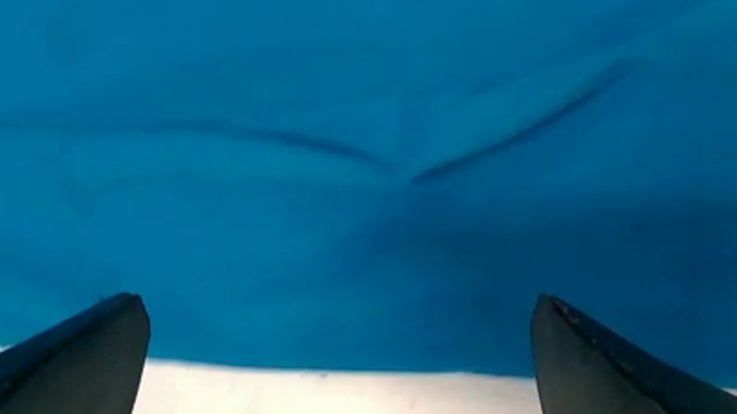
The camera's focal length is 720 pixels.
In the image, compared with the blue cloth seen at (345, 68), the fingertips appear lower.
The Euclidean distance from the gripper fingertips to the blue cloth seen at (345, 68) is 4.5 in.
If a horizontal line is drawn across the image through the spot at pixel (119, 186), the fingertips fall below it.
